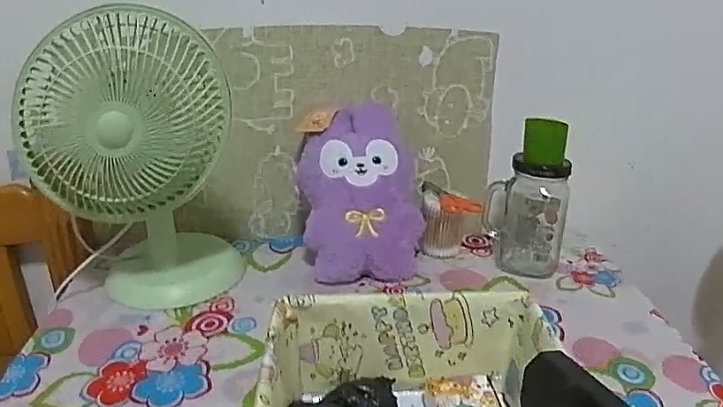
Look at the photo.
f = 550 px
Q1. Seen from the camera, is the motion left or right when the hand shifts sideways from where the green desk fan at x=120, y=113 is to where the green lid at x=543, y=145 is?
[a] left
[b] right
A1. [b]

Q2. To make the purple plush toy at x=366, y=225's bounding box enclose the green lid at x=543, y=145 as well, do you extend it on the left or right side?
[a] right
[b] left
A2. [a]

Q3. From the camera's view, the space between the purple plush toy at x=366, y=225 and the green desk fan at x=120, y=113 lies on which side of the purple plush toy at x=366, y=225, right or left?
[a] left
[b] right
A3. [a]

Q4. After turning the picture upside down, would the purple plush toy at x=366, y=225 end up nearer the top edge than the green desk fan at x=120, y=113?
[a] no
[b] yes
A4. [b]

